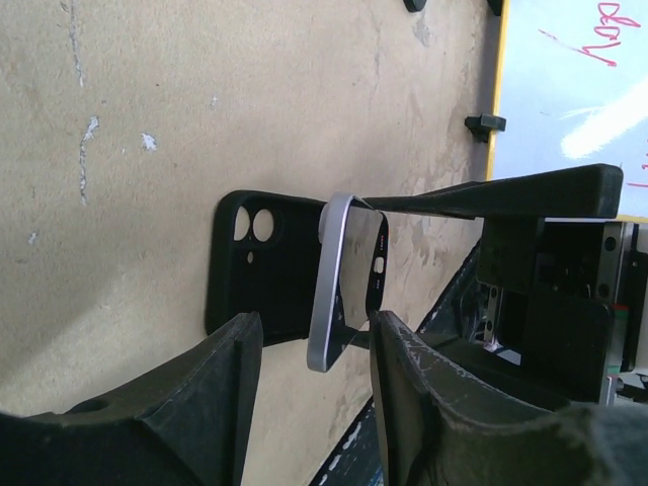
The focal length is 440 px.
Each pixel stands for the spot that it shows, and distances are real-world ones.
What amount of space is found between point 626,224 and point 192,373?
0.18 m

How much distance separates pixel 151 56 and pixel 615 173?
18.4 cm

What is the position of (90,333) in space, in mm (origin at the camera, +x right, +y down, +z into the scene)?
(-83, 32, 157)

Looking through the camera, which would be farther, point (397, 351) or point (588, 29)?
point (588, 29)

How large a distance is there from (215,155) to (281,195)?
0.142ft

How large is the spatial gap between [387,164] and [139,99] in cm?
19.8

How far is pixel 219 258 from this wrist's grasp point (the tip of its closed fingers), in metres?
0.07

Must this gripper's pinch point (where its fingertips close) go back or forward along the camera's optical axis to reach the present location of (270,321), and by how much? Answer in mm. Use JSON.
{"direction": "forward", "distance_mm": 80}

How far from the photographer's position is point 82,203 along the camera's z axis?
151 millimetres

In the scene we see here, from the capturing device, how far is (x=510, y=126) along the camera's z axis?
1.501 ft

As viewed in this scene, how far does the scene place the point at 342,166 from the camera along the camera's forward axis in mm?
276

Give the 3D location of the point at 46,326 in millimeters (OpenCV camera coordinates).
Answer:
(-91, 27, 145)

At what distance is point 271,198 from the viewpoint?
219mm

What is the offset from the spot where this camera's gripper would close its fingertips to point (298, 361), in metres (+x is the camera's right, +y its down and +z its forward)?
(-0.013, 0.044, 0.109)

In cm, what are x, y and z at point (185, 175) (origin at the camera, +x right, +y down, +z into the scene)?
(-5.7, -2.8, 18.3)

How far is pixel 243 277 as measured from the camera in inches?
8.26

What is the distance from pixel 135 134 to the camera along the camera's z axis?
164mm

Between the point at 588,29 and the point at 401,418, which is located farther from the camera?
the point at 588,29

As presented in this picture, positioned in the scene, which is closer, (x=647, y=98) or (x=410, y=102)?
(x=410, y=102)

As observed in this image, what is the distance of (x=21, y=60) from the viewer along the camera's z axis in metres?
0.13

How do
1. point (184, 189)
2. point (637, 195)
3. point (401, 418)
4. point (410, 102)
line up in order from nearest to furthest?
point (401, 418), point (184, 189), point (410, 102), point (637, 195)

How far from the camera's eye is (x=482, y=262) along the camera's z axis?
0.26 metres

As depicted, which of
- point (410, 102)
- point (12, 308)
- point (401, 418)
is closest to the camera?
point (401, 418)

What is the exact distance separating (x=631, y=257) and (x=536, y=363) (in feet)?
0.21

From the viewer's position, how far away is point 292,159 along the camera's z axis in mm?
236

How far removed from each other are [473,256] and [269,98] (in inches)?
14.63

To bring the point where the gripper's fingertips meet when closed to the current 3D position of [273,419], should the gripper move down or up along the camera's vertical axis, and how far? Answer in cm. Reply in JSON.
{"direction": "down", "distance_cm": 7.3}
